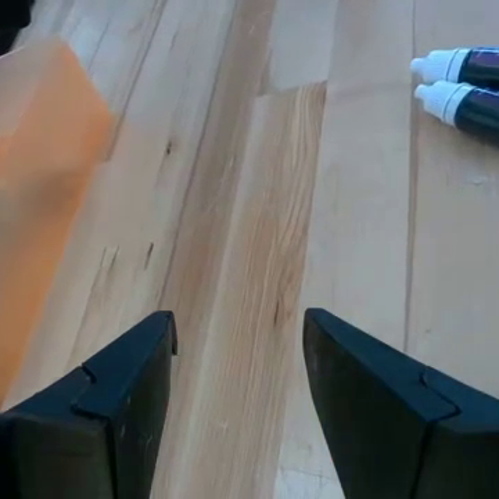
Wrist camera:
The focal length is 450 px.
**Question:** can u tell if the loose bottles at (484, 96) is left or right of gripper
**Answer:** Right.

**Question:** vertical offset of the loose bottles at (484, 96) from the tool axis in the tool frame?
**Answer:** 5.4 centimetres up.

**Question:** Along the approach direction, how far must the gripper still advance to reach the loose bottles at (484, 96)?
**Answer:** 9.4 centimetres.

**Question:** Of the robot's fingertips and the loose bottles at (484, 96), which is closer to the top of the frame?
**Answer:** The loose bottles at (484, 96).

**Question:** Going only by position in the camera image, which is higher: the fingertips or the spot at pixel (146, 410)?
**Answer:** The fingertips.

